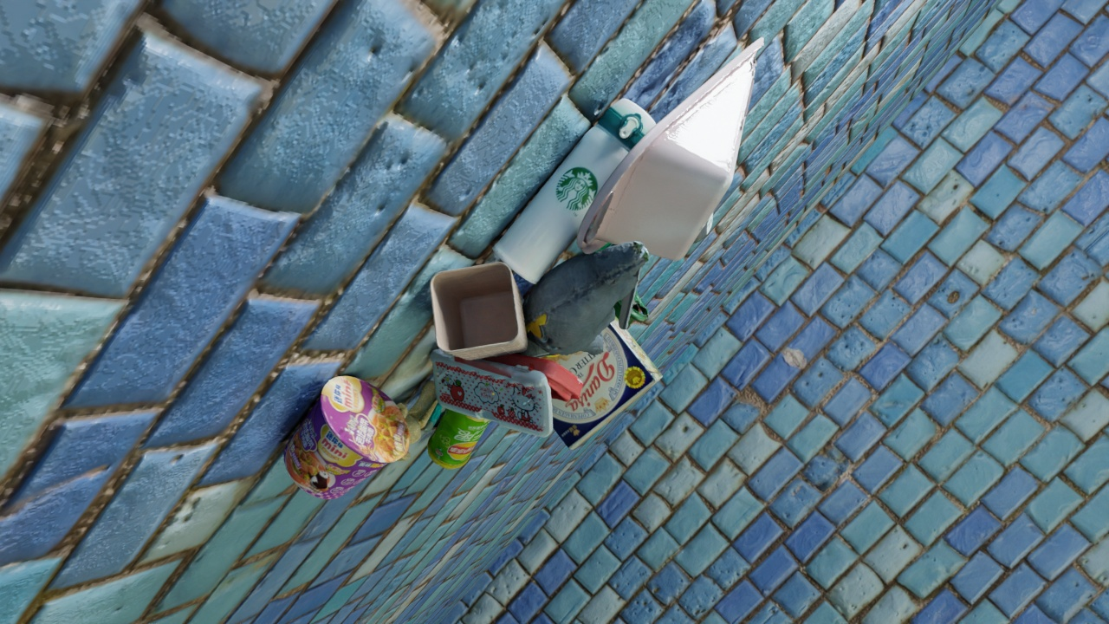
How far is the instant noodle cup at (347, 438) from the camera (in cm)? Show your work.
Opposite edges: (380, 390), (314, 496)
Real size: about 13.4 cm
Size in the image = sqrt((380 - 314)^2 + (496 - 390)^2) = 125 px
Focal length: about 800 px
Distance from the camera = focal length * real size / size in the image = 800 * 13.4 / 125 = 85.8 cm
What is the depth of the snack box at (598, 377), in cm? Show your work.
Opposite edges: (553, 427), (645, 353)
Real size: about 18.3 cm
Size in the image = sqrt((645 - 553)^2 + (427 - 353)^2) = 118 px
Distance from the camera = focal length * real size / size in the image = 800 * 18.3 / 118 = 124.1 cm
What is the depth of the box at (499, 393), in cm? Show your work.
Opposite edges: (433, 377), (552, 406)
Real size: about 14.9 cm
Size in the image = sqrt((552 - 433)^2 + (406 - 377)^2) = 122 px
Distance from the camera = focal length * real size / size in the image = 800 * 14.9 / 122 = 97.7 cm
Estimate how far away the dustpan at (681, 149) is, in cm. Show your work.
Opposite edges: (760, 37), (592, 252)
Real size: about 31.7 cm
Size in the image = sqrt((760 - 592)^2 + (252 - 37)^2) = 273 px
Distance from the camera = focal length * real size / size in the image = 800 * 31.7 / 273 = 92.9 cm
